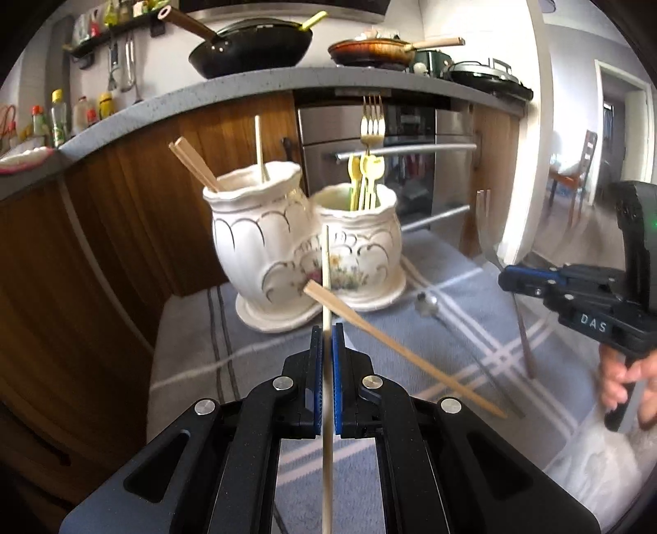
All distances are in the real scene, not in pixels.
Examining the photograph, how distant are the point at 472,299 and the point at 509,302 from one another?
5.2cm

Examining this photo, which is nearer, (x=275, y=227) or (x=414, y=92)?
(x=275, y=227)

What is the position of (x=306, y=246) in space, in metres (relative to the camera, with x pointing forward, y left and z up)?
(0.201, 0.017, 0.020)

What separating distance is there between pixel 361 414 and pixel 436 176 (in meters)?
0.73

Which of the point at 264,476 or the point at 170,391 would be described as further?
the point at 170,391

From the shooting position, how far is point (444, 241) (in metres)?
0.37

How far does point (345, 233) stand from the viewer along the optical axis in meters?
0.20

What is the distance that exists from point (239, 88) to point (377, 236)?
344mm

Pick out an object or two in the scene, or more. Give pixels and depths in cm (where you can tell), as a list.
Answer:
- small spoon (425, 305): 26.4 cm
- thin chopstick (327, 279)
- white double holder (263, 247): 18.3 cm
- gold fork (372, 123): 24.1 cm
- grey checked cloth (197, 329): 26.2 cm

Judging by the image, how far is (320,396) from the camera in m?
0.08

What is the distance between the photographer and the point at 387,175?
574 millimetres

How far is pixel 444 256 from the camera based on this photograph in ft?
1.10

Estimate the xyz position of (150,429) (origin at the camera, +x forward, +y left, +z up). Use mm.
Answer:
(156, 165, -146)

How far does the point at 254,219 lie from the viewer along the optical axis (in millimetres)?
175

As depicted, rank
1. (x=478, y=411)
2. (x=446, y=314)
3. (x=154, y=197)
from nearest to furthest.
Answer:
(x=478, y=411) < (x=446, y=314) < (x=154, y=197)

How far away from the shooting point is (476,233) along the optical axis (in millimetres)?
902

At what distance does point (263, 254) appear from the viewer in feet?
0.61

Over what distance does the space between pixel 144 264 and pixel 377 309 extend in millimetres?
440
